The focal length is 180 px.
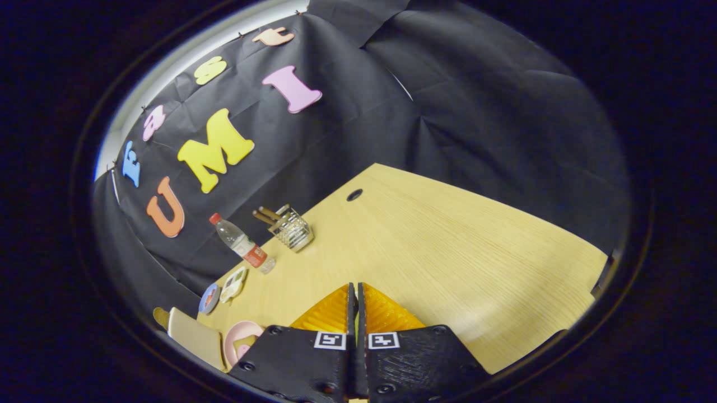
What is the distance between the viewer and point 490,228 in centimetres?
18.3

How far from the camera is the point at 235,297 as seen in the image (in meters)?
0.398

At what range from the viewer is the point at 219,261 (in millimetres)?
694

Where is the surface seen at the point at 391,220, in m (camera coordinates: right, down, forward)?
(0.050, 0.033, 0.321)

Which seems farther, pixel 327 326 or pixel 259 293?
pixel 259 293

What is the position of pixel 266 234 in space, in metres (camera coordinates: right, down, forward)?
(-0.471, 0.170, 0.770)

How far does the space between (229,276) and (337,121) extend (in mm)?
946

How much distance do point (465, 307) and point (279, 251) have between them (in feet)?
1.720

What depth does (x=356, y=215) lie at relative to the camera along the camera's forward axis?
0.410 meters

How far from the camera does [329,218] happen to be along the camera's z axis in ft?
1.576

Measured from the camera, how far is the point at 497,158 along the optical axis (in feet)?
1.782

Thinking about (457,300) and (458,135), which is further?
(458,135)

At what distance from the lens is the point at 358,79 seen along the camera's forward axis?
660mm

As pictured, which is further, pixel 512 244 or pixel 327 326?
pixel 512 244

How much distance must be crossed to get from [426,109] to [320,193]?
26.59 inches

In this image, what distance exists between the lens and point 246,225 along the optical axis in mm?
726

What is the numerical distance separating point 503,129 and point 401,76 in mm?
526
